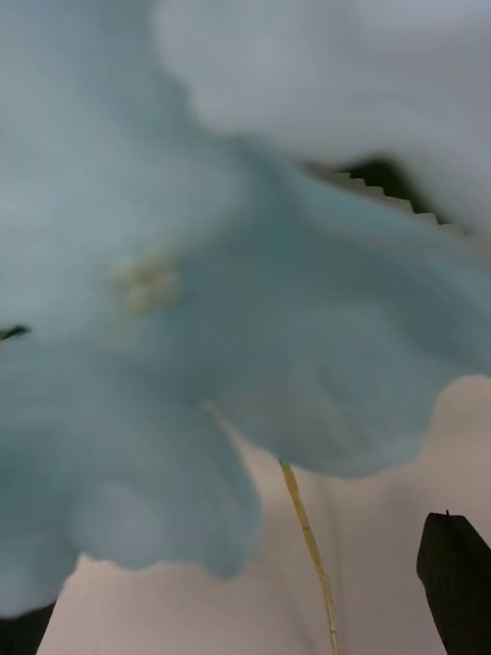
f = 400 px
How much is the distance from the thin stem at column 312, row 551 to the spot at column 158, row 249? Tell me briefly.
The distance is about 5.1 inches.
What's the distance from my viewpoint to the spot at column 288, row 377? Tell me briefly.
That's 5.6 inches.
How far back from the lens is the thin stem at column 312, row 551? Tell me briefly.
It's roughly 6.1 inches from the lens.
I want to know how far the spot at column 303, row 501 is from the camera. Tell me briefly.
It's about 6.0 inches away.
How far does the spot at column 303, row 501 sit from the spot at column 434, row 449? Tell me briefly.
Around 2.1 inches, point to point.
